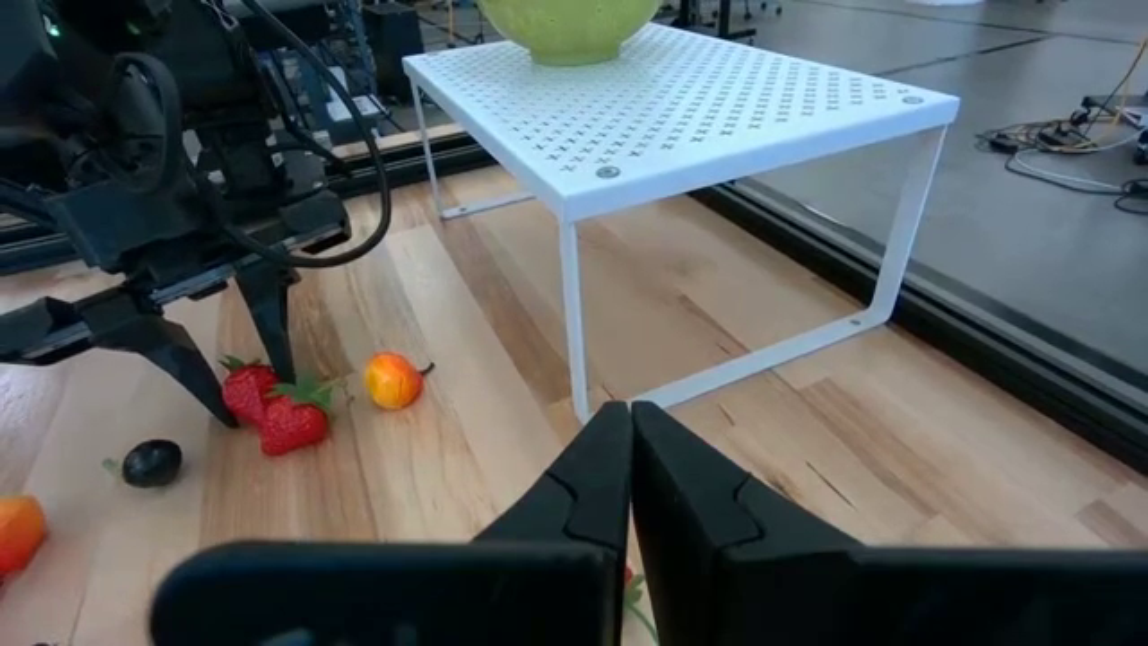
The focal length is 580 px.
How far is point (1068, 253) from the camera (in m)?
2.093
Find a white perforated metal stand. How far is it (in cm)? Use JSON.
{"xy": [707, 110], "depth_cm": 30.2}
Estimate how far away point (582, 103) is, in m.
0.324
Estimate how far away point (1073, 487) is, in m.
0.265
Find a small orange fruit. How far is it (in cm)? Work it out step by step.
Location: (391, 377)
Endpoints: (364, 373), (421, 390)
Apparent span = sqrt((421 - 364)^2 + (390 - 373)^2) = 59 px
True span: about 3.3 cm
Depth = focal length * true span / apparent span = 580 * 3.3 / 59 = 32.4 cm
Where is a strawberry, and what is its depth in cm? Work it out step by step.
Location: (248, 384)
Endpoints: (233, 411), (252, 363)
Apparent span = sqrt((252 - 233)^2 + (411 - 363)^2) = 52 px
True span: about 2.8 cm
Depth = focal length * true span / apparent span = 580 * 2.8 / 52 = 31.2 cm
